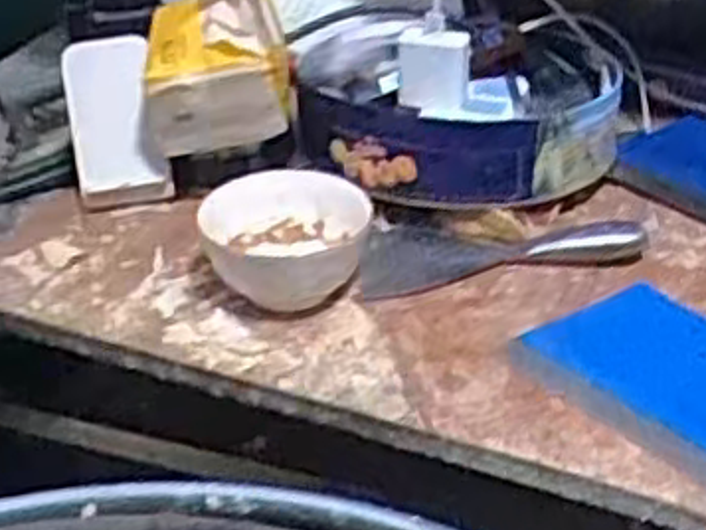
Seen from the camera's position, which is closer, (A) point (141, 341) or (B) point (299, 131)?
(A) point (141, 341)

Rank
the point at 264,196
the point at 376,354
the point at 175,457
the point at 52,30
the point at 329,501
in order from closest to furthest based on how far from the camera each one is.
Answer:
the point at 329,501
the point at 376,354
the point at 264,196
the point at 175,457
the point at 52,30

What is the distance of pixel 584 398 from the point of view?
75.8cm

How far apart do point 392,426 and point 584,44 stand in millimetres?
437

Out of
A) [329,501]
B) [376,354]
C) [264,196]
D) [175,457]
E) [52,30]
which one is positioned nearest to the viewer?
[329,501]

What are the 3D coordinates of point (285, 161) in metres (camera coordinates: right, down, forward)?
(-0.051, -0.079, 0.934)

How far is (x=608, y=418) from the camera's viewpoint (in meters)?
0.746

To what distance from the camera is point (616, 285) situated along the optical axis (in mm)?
863

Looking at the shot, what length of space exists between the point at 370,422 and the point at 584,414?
0.132 meters

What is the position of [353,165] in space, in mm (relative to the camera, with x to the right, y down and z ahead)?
(0, -74, 916)

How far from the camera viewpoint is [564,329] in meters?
0.800

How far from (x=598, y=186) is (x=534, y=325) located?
174 millimetres

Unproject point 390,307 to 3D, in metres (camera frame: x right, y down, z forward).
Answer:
(0.026, 0.029, 0.846)

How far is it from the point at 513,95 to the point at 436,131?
12.5 centimetres

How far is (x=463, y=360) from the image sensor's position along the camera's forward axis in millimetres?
796

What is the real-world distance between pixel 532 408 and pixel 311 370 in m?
0.144

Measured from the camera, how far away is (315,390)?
2.538ft

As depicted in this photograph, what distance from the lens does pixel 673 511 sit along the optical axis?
2.256 feet

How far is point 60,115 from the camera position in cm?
106.7

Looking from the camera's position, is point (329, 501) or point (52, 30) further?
point (52, 30)

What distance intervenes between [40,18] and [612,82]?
61.2cm

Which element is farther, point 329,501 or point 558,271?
point 558,271

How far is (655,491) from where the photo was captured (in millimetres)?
693
